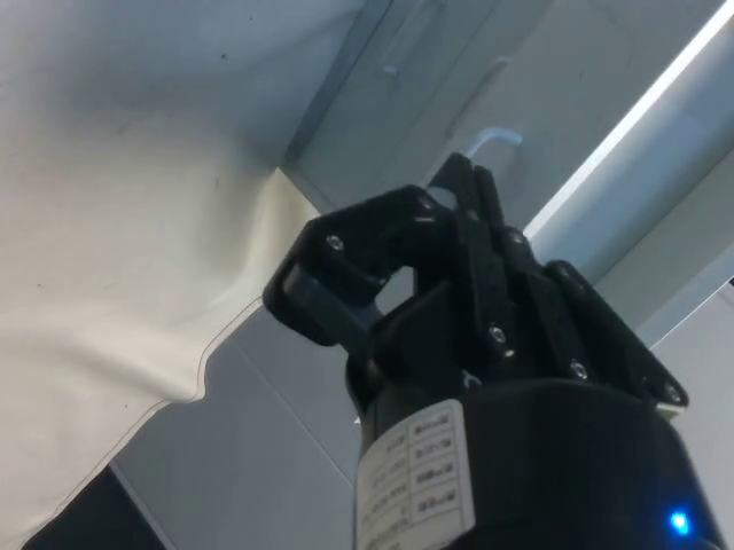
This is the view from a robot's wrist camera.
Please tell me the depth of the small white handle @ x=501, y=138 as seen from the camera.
about 34.7 centimeters

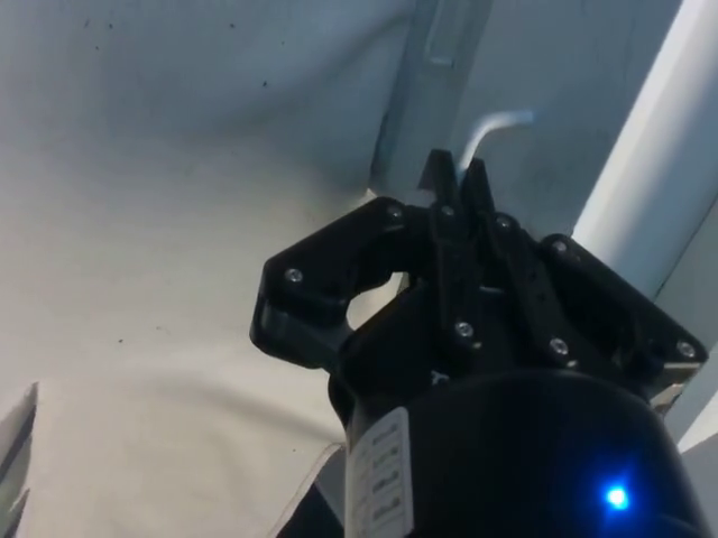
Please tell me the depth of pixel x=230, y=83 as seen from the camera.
about 49.8 centimeters

